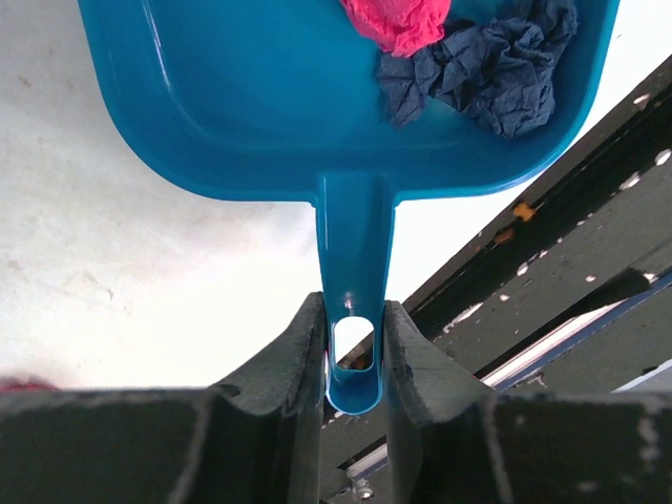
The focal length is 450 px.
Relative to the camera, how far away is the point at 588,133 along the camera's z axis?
15.8 centimetres

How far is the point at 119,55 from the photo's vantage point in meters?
0.107

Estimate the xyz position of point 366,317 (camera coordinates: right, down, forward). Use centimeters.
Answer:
(0.9, 1.9, 13.2)

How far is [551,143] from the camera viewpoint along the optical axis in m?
0.109

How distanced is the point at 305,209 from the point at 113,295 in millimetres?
97

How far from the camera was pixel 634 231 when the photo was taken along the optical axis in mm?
177

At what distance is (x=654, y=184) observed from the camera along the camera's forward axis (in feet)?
0.535

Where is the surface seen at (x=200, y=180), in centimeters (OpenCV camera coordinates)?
(-3.4, -1.8, 11.5)

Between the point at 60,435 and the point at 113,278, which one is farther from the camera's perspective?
the point at 113,278

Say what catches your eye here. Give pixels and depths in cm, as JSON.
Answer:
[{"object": "dark blue scrap", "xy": [496, 68], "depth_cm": 11.0}, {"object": "magenta scrap", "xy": [394, 21], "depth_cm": 10.1}]

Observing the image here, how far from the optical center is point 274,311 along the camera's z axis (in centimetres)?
21.0

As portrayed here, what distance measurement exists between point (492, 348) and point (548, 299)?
40 mm

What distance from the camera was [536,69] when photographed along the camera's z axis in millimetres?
105

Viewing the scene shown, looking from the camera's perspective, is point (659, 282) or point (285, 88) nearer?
point (285, 88)

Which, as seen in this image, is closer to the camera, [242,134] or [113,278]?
[242,134]

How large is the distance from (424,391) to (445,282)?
0.138 metres

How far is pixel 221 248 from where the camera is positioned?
0.607 feet

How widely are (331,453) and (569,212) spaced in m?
0.217
